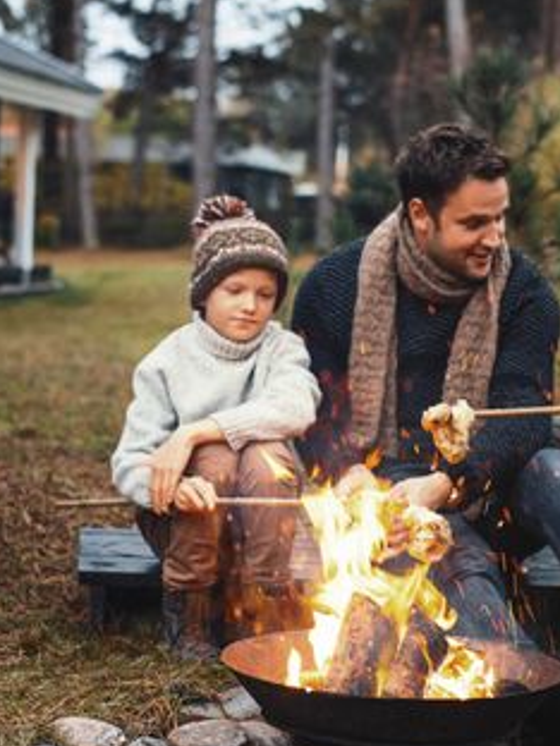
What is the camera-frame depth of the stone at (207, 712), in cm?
347.9
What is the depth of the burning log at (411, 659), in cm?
297.5
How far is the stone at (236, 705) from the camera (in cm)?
352.5
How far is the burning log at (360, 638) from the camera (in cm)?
295.7
